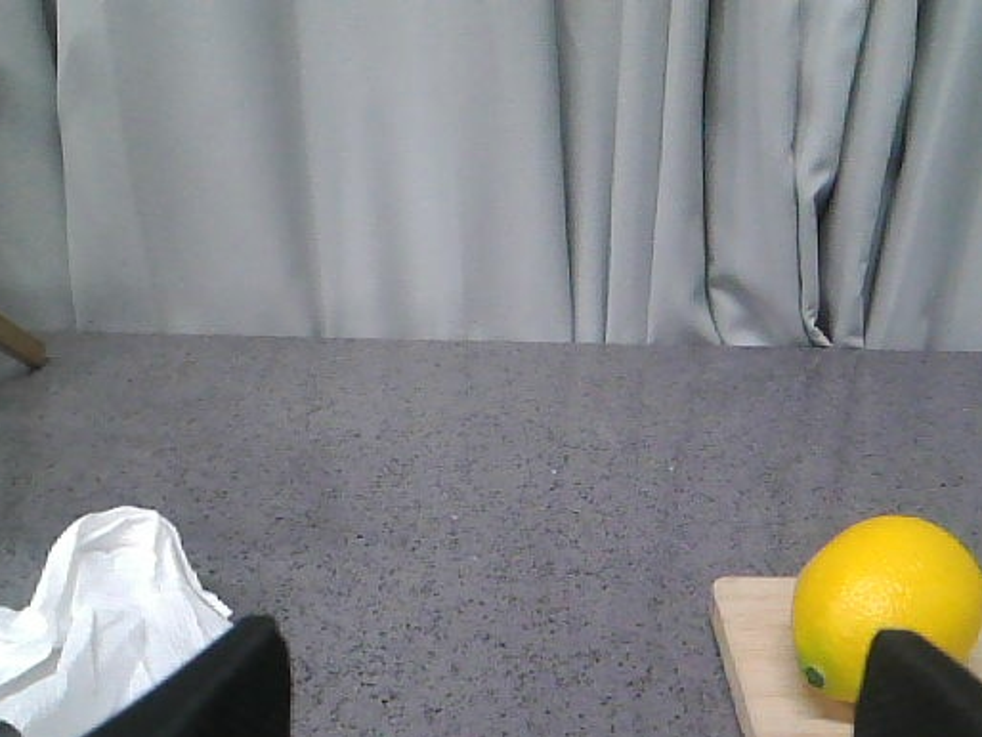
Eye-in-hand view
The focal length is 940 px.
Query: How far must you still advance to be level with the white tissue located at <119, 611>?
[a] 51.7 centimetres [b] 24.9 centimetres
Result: b
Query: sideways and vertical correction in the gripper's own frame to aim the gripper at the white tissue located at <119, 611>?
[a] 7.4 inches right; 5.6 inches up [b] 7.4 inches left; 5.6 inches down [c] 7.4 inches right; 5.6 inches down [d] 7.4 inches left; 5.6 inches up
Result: b
